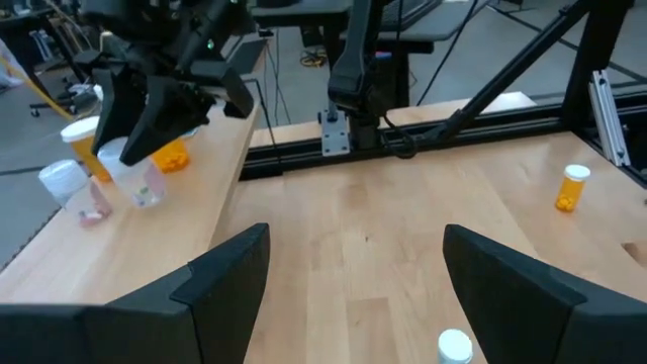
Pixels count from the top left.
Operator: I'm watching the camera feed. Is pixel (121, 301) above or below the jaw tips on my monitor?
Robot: In the image, pixel (121, 301) is below the jaw tips.
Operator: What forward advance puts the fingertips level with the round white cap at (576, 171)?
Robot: Approx. 29.2 cm.
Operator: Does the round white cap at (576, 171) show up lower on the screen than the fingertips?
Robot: No.
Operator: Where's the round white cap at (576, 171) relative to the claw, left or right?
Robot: Pretty sure it's right.
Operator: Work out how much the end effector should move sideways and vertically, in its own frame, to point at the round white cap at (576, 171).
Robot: Move the gripper 30.3 cm to the right and 6.6 cm down.
